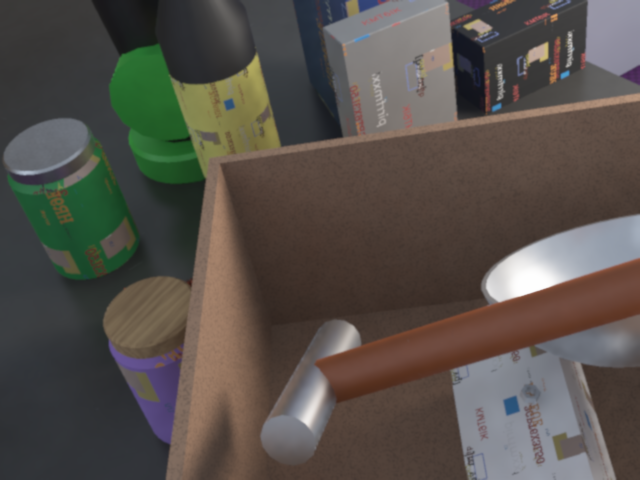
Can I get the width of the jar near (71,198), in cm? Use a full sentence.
The jar near (71,198) is approximately 7.9 cm in width.

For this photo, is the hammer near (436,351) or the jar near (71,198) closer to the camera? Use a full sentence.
Of the hammer near (436,351) and the jar near (71,198), the shallower in depth is the hammer.

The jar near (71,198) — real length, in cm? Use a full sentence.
The estimated length of the jar near (71,198) is 14.2 cm.

